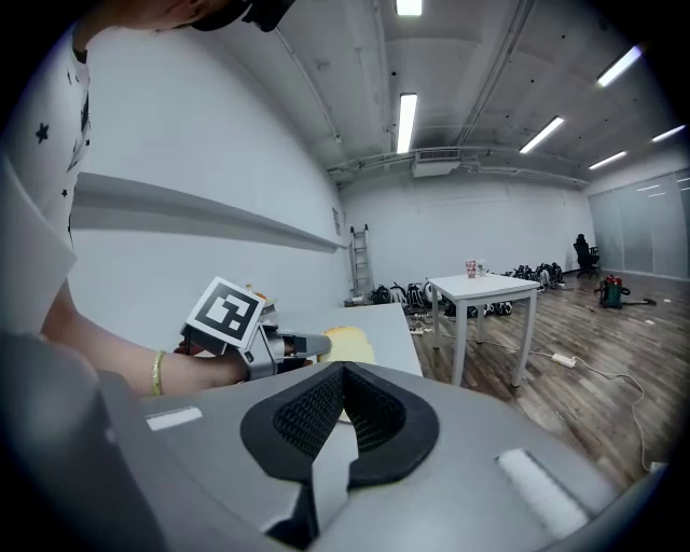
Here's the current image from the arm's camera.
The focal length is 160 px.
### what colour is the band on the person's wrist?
Yellow-green

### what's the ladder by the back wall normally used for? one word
Climbing

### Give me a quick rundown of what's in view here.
A person is using a hand-held gripper with a square black-and-white marker at a table by a white wall, next to something pale yellow. Behind it is a big room with a wood-look floor, a small white table, a ladder and a lot of dark gear along the back wall. Strip lights run across the ceiling.

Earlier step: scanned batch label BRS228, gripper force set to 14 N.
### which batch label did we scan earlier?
The batch label scanned earlier was BRS228.

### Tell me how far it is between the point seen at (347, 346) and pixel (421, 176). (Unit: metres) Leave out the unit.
4.17

